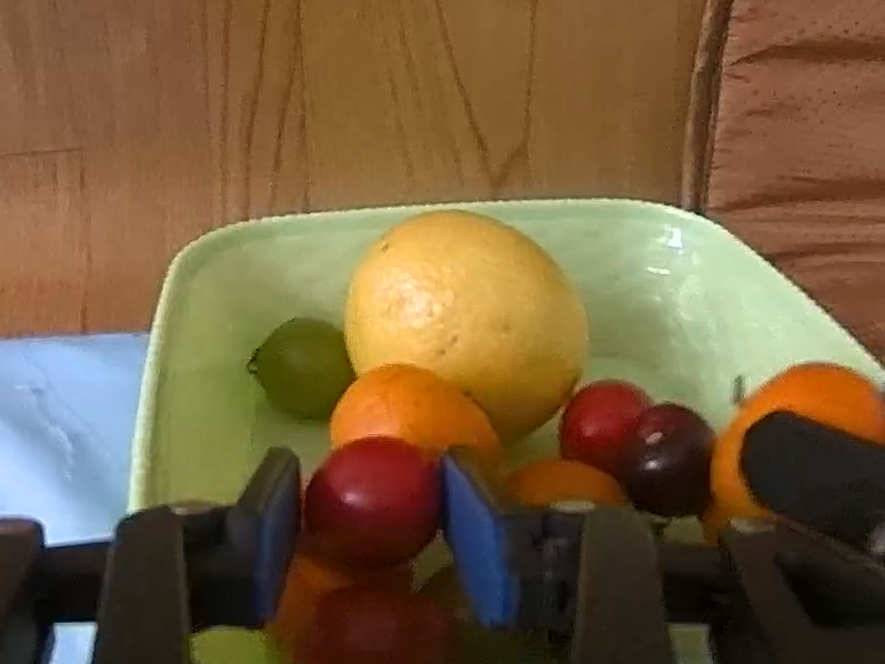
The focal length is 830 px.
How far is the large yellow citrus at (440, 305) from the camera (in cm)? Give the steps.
True span ≈ 6.5 cm
Edges: (355, 267), (584, 369)
Span in the image = √((584 - 355)² + (369 - 267)²) = 251 px
Depth = focal length × true span / span in the image = 830 × 6.5 / 251 = 21.5 cm
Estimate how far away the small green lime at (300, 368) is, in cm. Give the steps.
True span ≈ 3.0 cm
Edges: (276, 408), (330, 321)
Span in the image = √((330 - 276)² + (408 - 321)²) = 102 px
Depth = focal length × true span / span in the image = 830 × 3.0 / 102 = 24.4 cm
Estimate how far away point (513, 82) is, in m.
0.318
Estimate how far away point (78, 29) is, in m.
0.279
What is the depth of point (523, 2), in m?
0.300
